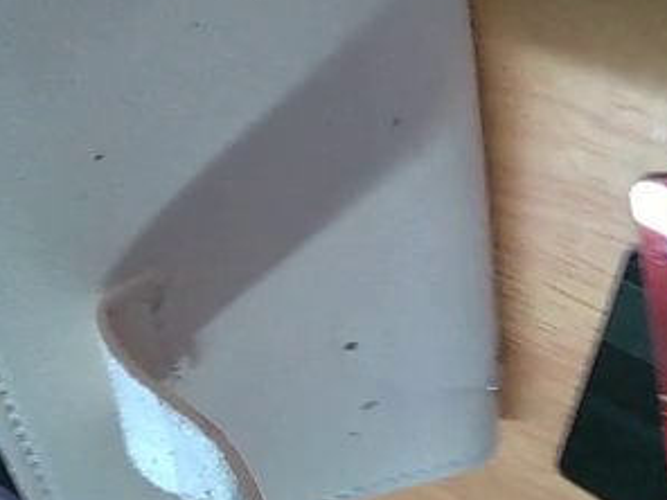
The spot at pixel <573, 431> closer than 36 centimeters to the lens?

yes

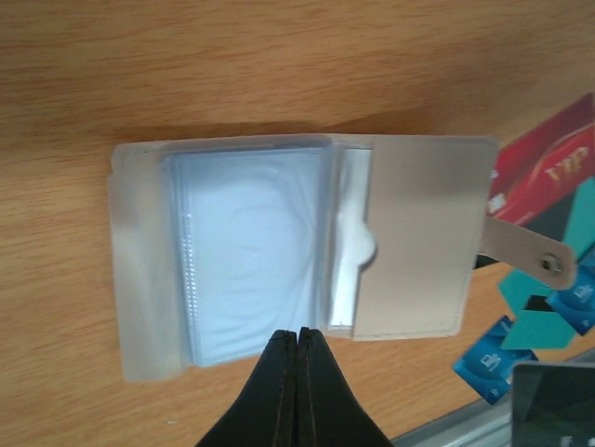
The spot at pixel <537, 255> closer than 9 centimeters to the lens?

no

